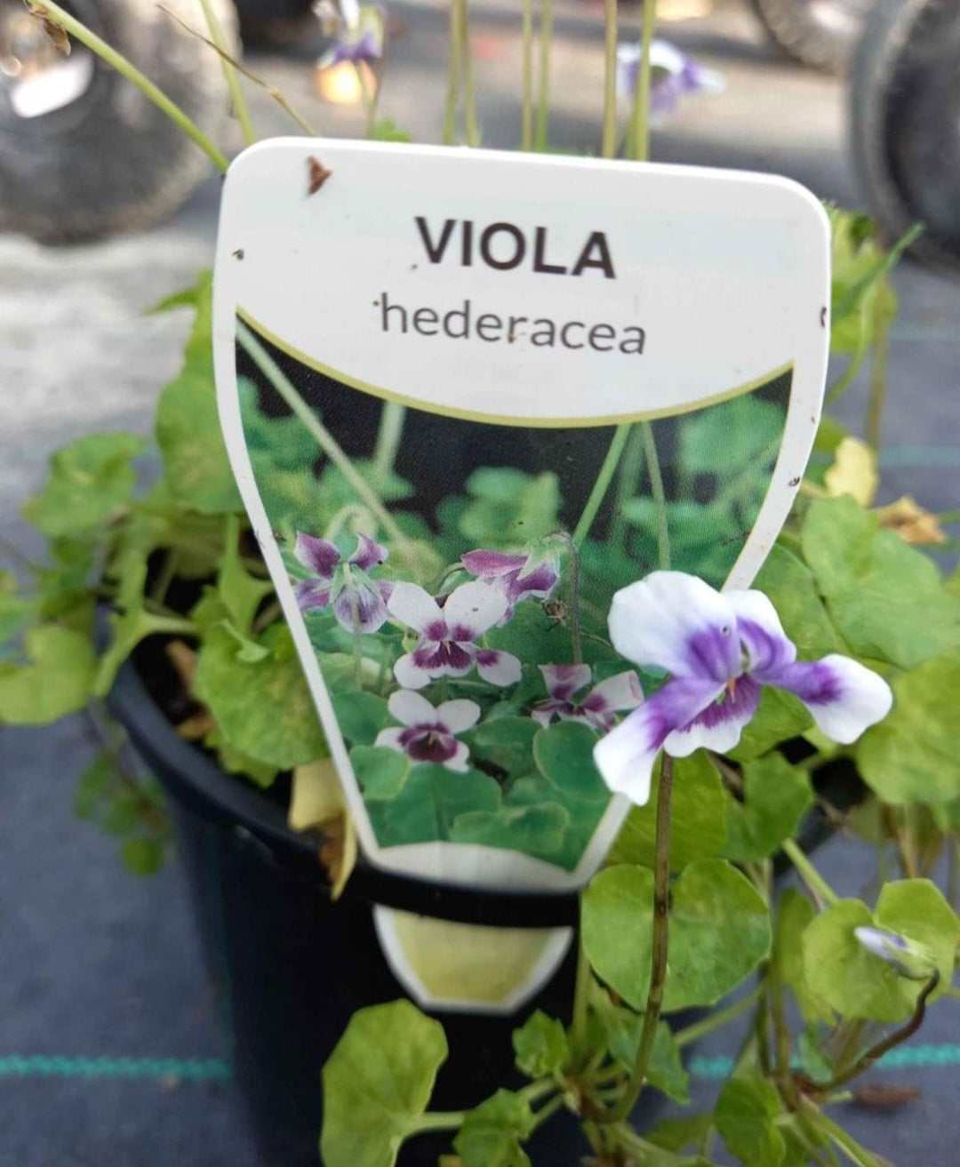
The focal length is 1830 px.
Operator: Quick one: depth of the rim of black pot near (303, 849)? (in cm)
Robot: 20.6cm.
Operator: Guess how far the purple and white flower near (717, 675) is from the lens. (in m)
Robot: 0.151m.
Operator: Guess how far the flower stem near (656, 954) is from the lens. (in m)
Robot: 0.175m.
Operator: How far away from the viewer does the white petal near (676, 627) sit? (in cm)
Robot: 15.1cm.
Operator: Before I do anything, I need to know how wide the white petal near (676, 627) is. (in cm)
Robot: 0.8cm.
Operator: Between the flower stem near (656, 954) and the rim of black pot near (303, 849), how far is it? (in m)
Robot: 0.048m.
